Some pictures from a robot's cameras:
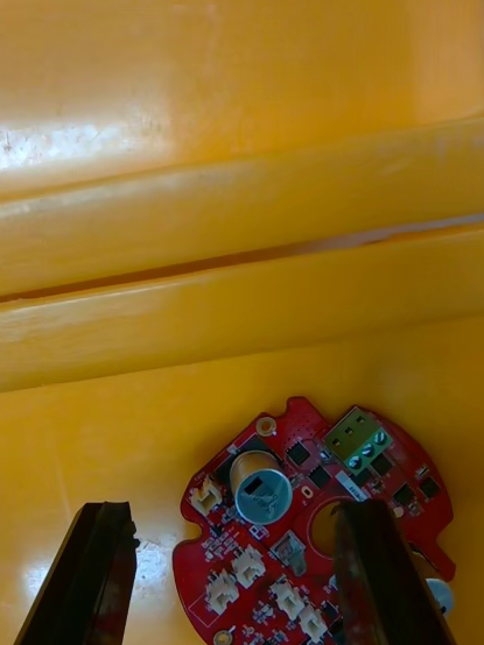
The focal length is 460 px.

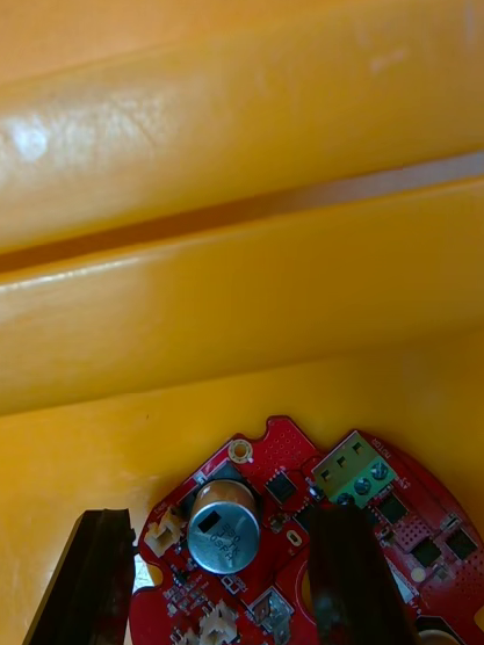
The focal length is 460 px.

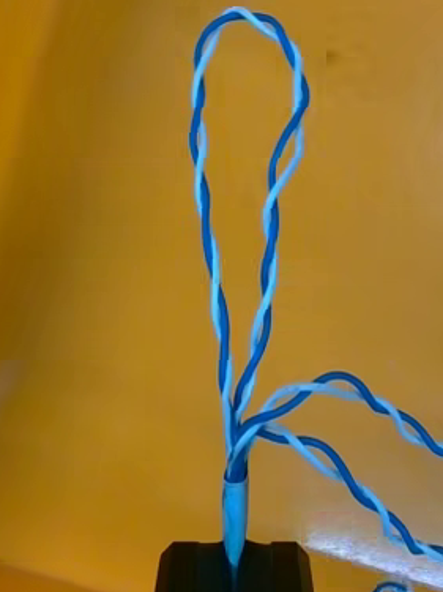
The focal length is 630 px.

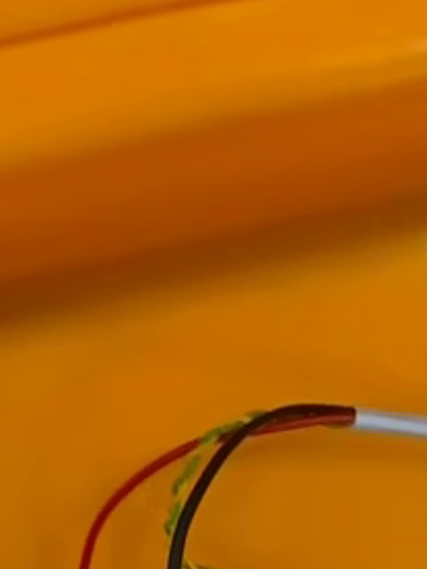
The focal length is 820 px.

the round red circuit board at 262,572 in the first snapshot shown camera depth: 5.5 in.
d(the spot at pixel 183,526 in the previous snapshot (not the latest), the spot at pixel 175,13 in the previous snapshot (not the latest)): 6.7 in.
